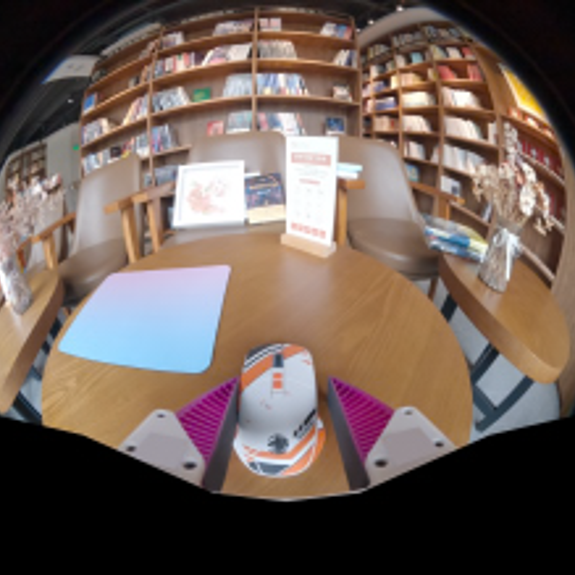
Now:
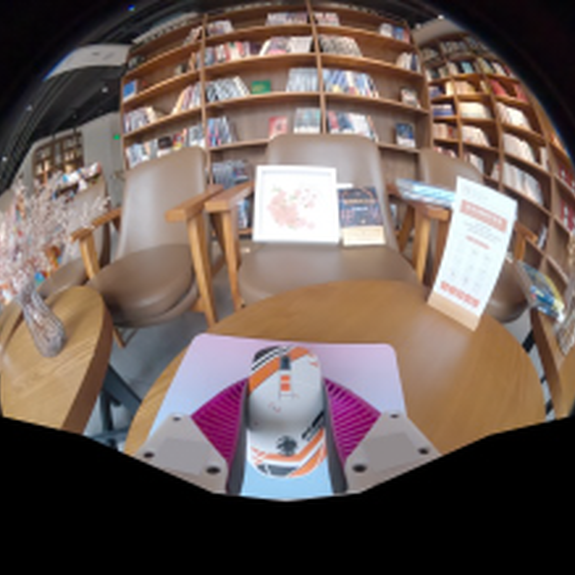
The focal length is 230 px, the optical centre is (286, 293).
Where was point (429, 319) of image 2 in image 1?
[277, 251]
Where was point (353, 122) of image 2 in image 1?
[282, 120]
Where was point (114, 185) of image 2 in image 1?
[71, 195]
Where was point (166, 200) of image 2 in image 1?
[110, 201]
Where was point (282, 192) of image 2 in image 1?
[198, 186]
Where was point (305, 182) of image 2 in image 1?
[218, 175]
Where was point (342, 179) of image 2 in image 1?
[251, 169]
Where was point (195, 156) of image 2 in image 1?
[133, 160]
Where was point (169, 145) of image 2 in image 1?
[118, 154]
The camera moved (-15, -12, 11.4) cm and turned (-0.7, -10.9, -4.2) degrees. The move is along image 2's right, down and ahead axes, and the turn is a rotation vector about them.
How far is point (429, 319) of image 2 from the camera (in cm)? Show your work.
Match in image 1: (277, 251)
Lens distortion: too large to triangulate
Depth by eye ≈ 30.1 cm
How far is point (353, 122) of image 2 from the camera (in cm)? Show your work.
Match in image 1: (282, 120)
Lens distortion: too large to triangulate
Depth by eye ≈ 123.9 cm
